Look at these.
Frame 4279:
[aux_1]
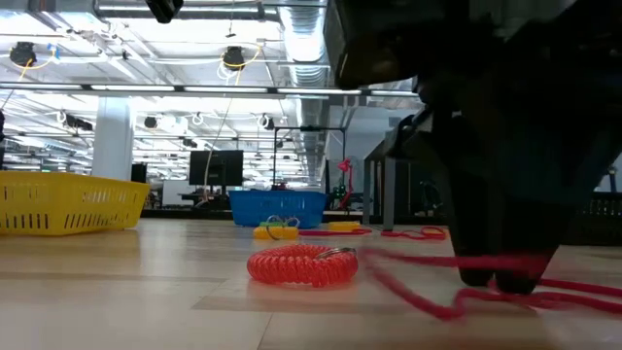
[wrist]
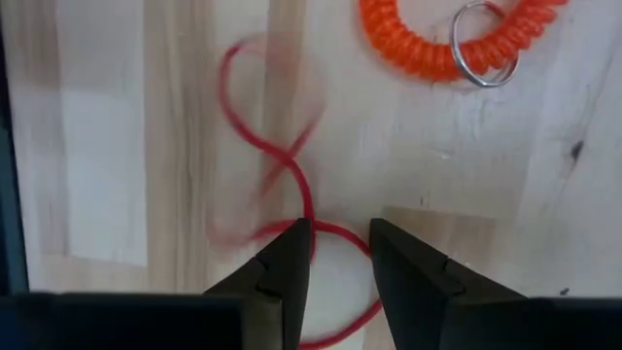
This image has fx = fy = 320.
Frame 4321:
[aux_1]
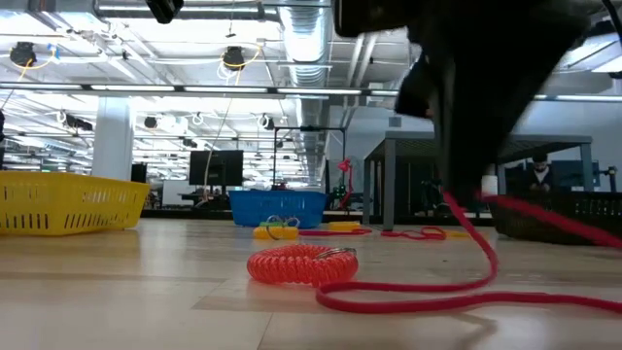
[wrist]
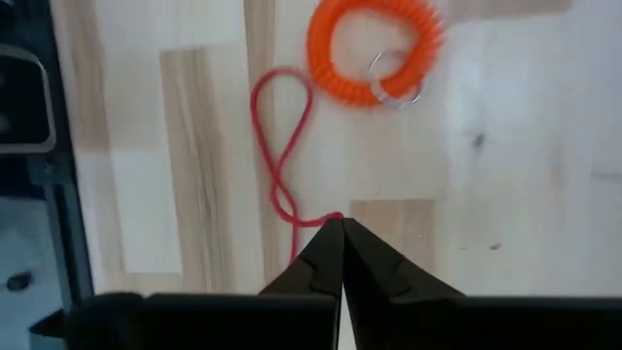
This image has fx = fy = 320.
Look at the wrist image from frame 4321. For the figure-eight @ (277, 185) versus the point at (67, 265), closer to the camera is the figure-eight @ (277, 185).
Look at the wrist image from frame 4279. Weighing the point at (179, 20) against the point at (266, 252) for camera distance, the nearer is the point at (266, 252).
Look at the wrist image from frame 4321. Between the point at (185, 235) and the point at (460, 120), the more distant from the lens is the point at (185, 235).
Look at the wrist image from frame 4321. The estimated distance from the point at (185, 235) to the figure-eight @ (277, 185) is 55 millimeters.
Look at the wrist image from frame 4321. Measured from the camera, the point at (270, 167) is 147 millimeters away.
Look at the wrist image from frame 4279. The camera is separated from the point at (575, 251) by 98 millimeters.
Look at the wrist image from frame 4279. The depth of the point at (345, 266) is 110 millimeters.
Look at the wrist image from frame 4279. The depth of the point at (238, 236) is 113 millimeters.
